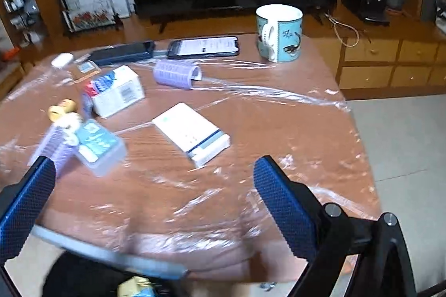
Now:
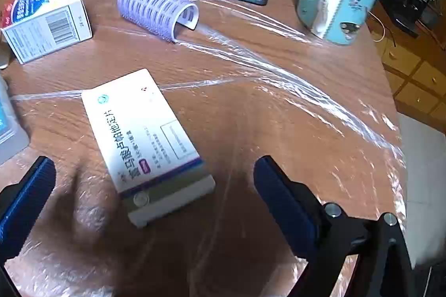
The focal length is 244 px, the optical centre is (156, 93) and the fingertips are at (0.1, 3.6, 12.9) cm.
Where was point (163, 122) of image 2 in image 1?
[199, 120]
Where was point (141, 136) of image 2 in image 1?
[190, 128]
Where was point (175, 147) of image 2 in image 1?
[207, 127]
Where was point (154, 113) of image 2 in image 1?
[193, 118]
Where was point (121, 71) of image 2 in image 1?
[168, 108]
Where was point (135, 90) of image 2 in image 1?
[180, 112]
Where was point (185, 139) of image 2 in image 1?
[211, 125]
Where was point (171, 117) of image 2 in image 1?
[202, 118]
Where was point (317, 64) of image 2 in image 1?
[276, 77]
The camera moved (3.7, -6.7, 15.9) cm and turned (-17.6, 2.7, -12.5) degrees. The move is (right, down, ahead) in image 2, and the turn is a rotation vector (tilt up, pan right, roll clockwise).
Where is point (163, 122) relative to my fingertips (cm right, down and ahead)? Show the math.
Same point in image 1: (199, 120)
Lens distortion: small
Without the rotation = (199, 120) rotated by (17.6, -2.7, 12.5) degrees = (189, 53)
Parallax in y = 53 − 122 = -69 px
Pixels from centre = 53 − 93 = -40 px
Depth = (focal length × move down − pixels from centre × move ahead) / parallax = (244 × (-6.7) − (-40) × 15.9) / (-69) = (-1634.8 − (-636)) / (-69) = -998.8 / (-69) = 14.5 cm
Right of the camera = (x − centre x) × depth / focal length = (163 − 156) × 14.5 / 244 = 0.4 cm
Down from the camera = (y − centre y) × depth / focal length = (122 − 93) × 14.5 / 244 = 1.7 cm
From the fingertips = (right, down, depth) − fingertips = (0.4, 1.7, 14.5) − (0.1, 3.6, 12.9) = (0.3, -1.9, 1.6) cm
Is that point where the fingertips would close? no
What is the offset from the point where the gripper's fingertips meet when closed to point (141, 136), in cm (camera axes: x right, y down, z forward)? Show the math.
Same point in image 1: (190, 128)
Lens distortion: small
Without the rotation = (190, 128) rotated by (17.6, -2.7, 12.5) degrees = (178, 58)
Parallax in y = 58 − 136 = -78 px
Pixels from centre = 58 − 93 = -35 px
Depth = (focal length × move down − pixels from centre × move ahead) / parallax = (244 × (-6.7) − (-35) × 15.9) / (-78) = (-1634.8 − (-556.5)) / (-78) = -1078.3 / (-78) = 13.8 cm
Right of the camera = (x − centre x) × depth / focal length = (141 − 156) × 13.8 / 244 = -0.8 cm
Down from the camera = (y − centre y) × depth / focal length = (136 − 93) × 13.8 / 244 = 2.4 cm
From the fingertips = (right, down, depth) − fingertips = (-0.8, 2.4, 13.8) − (0.1, 3.6, 12.9) = (-0.9, -1.2, 0.9) cm
Is that point where the fingertips would close? maybe
